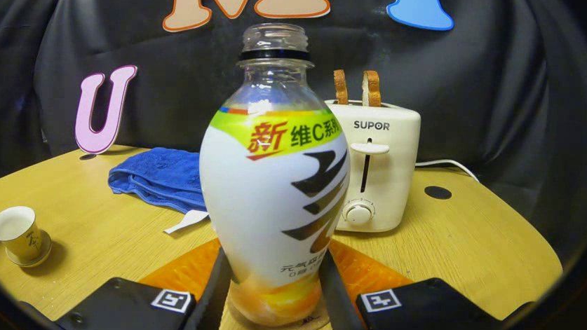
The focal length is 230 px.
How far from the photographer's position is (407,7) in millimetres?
384

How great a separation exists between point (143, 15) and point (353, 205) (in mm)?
733

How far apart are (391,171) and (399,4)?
0.508m

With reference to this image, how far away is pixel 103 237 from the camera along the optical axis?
208mm

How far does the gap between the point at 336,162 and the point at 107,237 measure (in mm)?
314

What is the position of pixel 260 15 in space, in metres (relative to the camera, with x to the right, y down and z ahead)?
(-0.068, -0.374, 0.393)

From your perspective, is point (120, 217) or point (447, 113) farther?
point (447, 113)

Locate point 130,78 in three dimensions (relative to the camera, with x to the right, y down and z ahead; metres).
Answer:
(-0.483, -0.282, 0.497)

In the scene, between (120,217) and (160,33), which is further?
(160,33)

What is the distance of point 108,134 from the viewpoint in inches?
20.05

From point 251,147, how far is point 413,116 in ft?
0.658

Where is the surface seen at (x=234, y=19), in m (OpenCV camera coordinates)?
(-0.128, -0.369, 0.396)

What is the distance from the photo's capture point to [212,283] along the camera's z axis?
0.087 metres

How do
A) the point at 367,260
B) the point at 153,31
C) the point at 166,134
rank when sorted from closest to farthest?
1. the point at 367,260
2. the point at 153,31
3. the point at 166,134

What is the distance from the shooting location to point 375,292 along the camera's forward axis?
76 mm

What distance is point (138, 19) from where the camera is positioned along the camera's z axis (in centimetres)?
40.2

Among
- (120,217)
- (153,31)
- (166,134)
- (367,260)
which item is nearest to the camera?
(367,260)

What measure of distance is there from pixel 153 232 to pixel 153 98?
18.69 inches

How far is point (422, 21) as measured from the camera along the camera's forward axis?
15.80 inches

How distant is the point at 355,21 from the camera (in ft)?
1.349

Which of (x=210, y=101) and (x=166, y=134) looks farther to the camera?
(x=166, y=134)

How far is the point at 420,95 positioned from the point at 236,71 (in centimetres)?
45.6

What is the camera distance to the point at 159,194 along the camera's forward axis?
1.028 ft
